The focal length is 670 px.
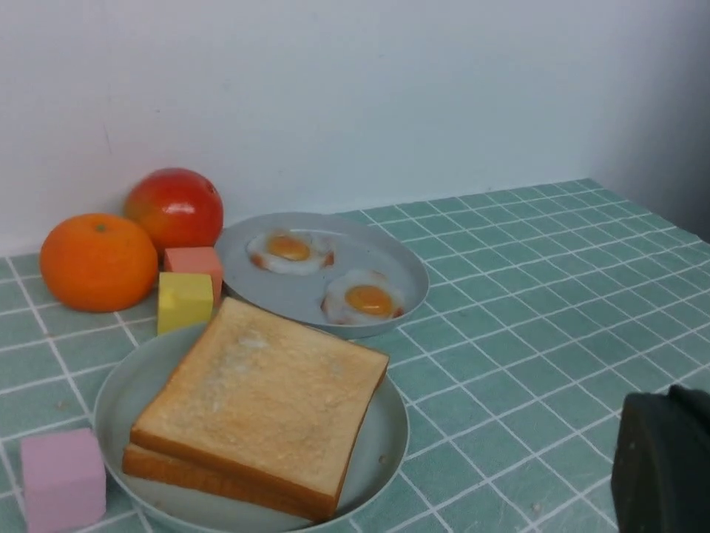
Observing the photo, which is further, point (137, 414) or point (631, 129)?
point (631, 129)

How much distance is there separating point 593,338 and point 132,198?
41.3cm

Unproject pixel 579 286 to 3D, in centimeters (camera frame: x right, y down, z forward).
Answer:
(23.3, 2.0, 68.0)

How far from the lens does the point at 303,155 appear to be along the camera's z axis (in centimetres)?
66.2

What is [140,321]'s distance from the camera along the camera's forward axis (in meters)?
0.504

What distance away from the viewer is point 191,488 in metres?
0.376

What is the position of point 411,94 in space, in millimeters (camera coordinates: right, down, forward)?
(60, -181, 704)

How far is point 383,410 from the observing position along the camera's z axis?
1.467 feet

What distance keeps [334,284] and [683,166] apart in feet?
2.756

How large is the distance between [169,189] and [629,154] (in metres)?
0.755

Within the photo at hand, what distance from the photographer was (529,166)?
2.910 feet

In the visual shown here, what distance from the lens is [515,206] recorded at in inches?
33.08

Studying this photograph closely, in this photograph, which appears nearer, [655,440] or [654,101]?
[655,440]

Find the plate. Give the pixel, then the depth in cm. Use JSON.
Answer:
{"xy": [381, 445], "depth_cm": 42.4}

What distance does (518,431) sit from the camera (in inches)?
18.36

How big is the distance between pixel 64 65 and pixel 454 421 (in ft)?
1.241

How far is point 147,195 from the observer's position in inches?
21.28

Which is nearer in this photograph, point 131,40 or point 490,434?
point 490,434
